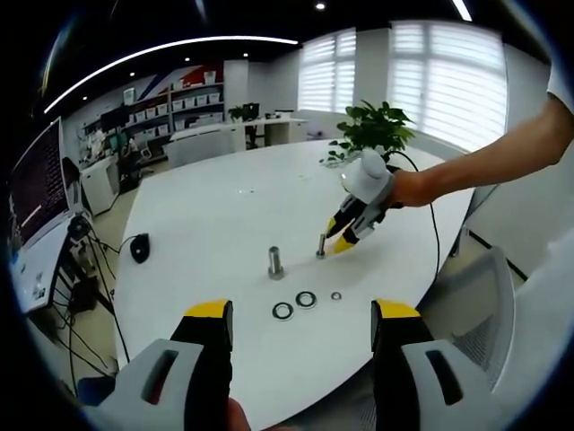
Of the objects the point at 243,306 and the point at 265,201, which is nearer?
the point at 243,306

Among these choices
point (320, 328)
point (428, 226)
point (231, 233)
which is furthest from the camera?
point (428, 226)

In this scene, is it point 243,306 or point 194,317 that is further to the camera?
point 243,306

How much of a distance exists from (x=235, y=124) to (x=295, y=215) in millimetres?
2686

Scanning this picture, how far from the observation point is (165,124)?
319.0cm

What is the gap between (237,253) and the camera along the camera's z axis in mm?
405

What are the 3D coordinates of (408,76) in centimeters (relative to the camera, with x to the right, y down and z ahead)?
(153.1, -197.0, 172.5)

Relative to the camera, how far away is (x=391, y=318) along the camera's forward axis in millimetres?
79

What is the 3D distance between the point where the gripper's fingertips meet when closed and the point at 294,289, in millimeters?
229

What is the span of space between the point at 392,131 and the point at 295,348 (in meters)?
0.986

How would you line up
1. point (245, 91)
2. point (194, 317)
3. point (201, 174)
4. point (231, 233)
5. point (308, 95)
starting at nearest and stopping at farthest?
1. point (194, 317)
2. point (231, 233)
3. point (201, 174)
4. point (308, 95)
5. point (245, 91)

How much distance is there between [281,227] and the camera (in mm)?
487

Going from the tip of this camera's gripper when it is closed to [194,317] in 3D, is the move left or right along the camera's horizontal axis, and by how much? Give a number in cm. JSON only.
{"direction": "left", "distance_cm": 5.6}

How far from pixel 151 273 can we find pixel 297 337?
0.350m

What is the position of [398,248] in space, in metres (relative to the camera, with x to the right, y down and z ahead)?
(0.252, 0.071, 0.423)

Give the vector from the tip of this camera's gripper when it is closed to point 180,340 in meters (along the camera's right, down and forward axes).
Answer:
(-0.054, -0.006, -0.057)

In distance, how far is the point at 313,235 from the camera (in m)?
0.463

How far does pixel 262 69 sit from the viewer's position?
396.1 centimetres

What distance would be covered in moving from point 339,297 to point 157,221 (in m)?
0.574

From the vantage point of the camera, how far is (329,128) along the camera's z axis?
325.2 cm

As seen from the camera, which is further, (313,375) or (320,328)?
(320,328)

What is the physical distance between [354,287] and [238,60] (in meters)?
5.383

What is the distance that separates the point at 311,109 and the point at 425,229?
380.9 cm

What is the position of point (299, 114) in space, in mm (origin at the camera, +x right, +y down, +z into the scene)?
(37, -2324, 3748)

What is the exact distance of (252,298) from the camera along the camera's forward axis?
313mm

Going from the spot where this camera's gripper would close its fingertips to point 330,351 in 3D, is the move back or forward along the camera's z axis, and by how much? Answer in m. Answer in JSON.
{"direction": "forward", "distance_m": 0.119}

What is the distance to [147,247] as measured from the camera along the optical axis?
0.377 m
